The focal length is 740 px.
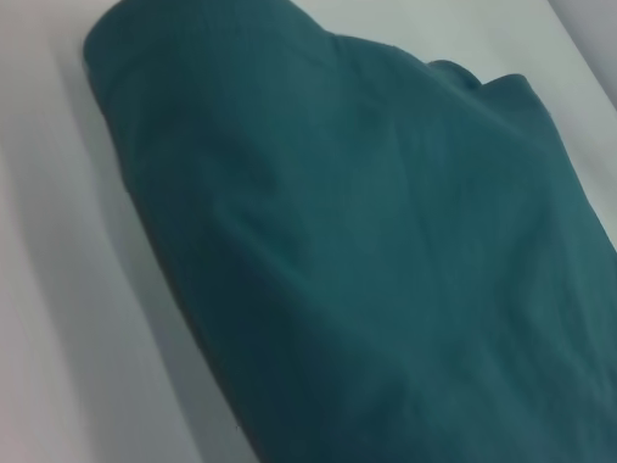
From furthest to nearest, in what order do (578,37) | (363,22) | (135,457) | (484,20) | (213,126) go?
(578,37) → (484,20) → (363,22) → (213,126) → (135,457)

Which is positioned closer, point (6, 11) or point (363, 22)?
point (6, 11)

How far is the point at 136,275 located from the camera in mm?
213

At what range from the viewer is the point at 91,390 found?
0.184 m

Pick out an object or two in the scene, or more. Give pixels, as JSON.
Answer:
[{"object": "folded blue shirt", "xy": [388, 300]}]

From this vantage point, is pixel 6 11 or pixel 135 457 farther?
pixel 6 11

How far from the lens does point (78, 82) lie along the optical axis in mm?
236

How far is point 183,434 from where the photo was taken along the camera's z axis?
7.66 inches

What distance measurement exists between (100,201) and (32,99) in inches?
1.41

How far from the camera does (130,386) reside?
19.2 cm

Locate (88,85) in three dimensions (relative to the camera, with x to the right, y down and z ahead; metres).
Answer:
(-0.070, -0.046, 0.239)

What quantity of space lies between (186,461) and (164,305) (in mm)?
46

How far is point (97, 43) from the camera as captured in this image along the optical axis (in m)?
0.233

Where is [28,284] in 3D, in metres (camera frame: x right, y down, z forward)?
(-0.071, 0.013, 0.188)

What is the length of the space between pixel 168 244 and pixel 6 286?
4.5cm

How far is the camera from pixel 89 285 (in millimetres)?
200

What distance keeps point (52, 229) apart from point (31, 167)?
2.0cm

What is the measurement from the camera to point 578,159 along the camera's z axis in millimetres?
550
